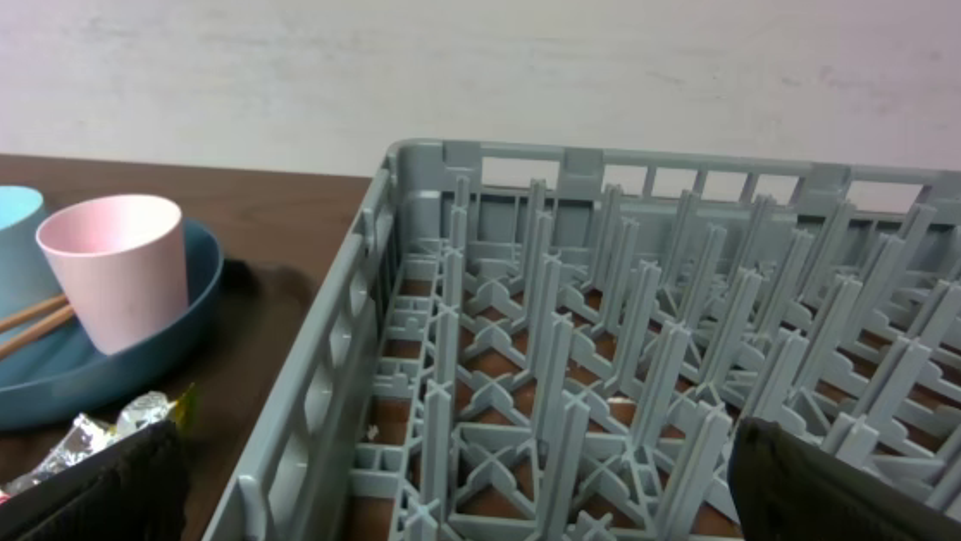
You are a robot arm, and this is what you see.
Check whether the pink cup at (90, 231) lies right of the TCP.
1: Yes
2: No
2: No
How far does the pink cup lie from the point of view of this shot?
1: 18.2 cm
2: 33.5 cm
3: 61.7 cm
2: 33.5 cm
